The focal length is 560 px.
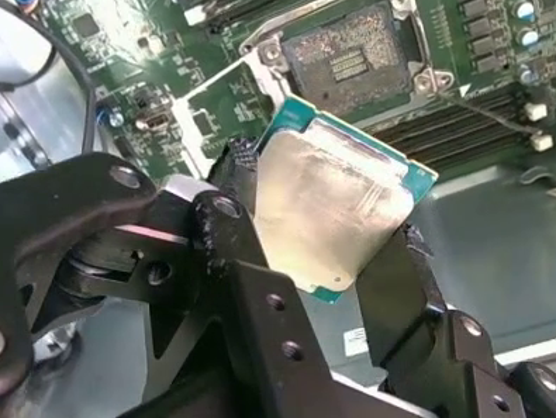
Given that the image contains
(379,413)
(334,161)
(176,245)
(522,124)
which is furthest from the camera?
(522,124)

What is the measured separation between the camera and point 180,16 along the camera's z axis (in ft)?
0.98

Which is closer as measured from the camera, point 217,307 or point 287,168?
point 217,307

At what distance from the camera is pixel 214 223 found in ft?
0.35

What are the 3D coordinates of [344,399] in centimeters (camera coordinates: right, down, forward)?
(1.0, 2.9, 8.3)

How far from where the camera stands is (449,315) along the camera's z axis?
0.390ft

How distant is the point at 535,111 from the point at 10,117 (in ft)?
0.99

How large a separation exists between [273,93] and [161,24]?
0.07m

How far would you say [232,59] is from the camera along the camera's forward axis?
0.31 metres

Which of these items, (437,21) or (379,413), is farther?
(437,21)

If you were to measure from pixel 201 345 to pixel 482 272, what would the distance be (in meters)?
0.22

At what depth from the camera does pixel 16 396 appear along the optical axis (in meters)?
0.06

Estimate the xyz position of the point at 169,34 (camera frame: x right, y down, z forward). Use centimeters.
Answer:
(-5.7, -9.2, 30.3)

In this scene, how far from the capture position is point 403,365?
120 millimetres

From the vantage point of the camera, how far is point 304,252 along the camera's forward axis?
0.15 metres

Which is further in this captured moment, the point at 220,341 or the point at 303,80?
the point at 303,80

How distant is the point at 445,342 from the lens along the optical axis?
11.0cm

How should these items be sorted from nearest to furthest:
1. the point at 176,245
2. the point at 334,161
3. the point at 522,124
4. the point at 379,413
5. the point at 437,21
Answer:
the point at 379,413, the point at 176,245, the point at 334,161, the point at 437,21, the point at 522,124

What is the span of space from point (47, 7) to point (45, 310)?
249 millimetres

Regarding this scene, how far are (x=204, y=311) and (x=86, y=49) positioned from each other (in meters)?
0.26

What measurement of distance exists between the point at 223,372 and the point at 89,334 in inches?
12.62

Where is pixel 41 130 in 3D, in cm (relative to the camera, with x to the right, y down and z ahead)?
(-14.6, -4.8, 34.9)

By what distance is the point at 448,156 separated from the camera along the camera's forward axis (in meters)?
0.33
